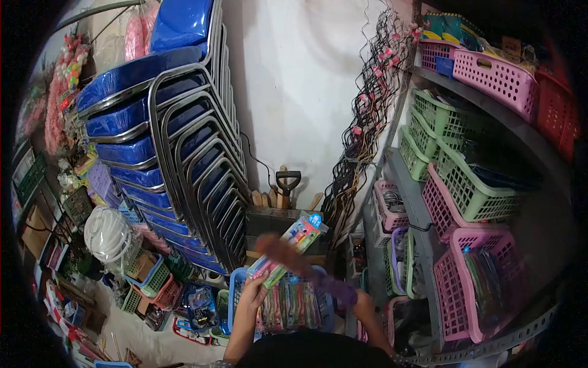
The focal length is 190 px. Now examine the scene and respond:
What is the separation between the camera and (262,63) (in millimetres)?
737

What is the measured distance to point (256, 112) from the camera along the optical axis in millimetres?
926

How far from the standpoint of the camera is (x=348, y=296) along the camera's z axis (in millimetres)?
444

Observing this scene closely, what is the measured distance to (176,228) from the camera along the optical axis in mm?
668

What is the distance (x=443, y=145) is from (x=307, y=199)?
0.922m

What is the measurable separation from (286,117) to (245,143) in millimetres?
271

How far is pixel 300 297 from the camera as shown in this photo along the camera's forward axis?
738 millimetres

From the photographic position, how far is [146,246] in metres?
0.939

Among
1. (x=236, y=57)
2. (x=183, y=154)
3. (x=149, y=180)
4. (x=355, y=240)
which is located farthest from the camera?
(x=355, y=240)

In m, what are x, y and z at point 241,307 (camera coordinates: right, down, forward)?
(-0.144, 0.317, 0.381)

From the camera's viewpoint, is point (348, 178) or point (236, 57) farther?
point (348, 178)

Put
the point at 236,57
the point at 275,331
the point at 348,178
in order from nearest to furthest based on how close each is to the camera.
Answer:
1. the point at 275,331
2. the point at 236,57
3. the point at 348,178

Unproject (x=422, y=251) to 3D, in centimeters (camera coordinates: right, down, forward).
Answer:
(39.3, 21.9, 46.7)

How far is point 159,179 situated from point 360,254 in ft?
4.272

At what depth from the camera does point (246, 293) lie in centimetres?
40.1

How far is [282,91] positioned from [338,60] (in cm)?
31.1

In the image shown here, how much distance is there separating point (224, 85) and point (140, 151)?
0.467 metres

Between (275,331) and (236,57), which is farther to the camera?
(236,57)

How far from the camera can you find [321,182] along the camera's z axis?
1166 mm

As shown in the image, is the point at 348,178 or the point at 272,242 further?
the point at 348,178

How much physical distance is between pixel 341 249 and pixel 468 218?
1336 mm

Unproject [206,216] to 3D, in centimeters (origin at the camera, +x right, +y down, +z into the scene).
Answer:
(-35.6, 13.2, 65.4)

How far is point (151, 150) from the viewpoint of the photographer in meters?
0.354
